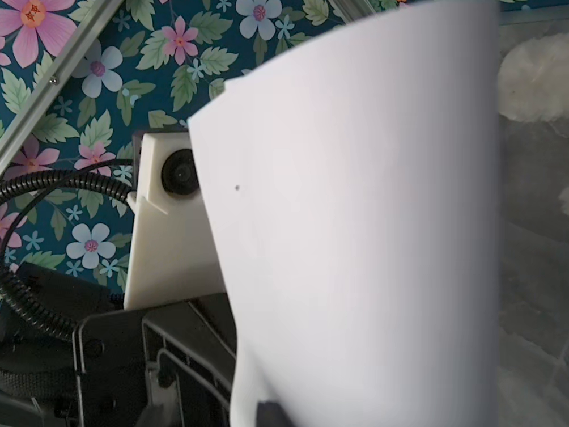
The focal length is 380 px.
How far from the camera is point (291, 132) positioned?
6.6 cm

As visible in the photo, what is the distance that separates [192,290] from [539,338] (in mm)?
293

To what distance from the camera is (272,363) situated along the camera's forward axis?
89 millimetres

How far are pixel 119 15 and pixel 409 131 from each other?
650 mm

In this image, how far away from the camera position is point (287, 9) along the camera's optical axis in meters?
0.706

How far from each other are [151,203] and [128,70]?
0.537 meters

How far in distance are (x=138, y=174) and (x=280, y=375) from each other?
0.106 m

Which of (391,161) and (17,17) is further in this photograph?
(17,17)

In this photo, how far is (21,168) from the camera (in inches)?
22.04

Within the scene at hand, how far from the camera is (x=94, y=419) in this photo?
0.145m

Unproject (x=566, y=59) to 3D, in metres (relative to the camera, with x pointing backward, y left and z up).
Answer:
(-0.376, -0.226, 0.120)

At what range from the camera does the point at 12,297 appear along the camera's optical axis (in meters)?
0.176

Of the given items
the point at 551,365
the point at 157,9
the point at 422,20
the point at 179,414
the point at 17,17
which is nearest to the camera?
the point at 422,20

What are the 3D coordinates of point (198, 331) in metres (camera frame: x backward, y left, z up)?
(-0.149, 0.035, -0.044)

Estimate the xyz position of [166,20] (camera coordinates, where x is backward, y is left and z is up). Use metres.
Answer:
(-0.607, 0.198, 0.304)

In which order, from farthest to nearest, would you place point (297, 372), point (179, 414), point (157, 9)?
point (157, 9) > point (179, 414) > point (297, 372)

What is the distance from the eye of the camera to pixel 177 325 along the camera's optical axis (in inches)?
5.89

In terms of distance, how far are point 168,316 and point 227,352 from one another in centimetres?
3.1

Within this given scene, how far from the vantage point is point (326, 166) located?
0.064m

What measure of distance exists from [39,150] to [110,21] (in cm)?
23.1

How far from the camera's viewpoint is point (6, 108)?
0.520 meters

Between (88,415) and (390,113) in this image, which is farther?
(88,415)

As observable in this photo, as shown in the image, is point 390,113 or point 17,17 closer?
point 390,113
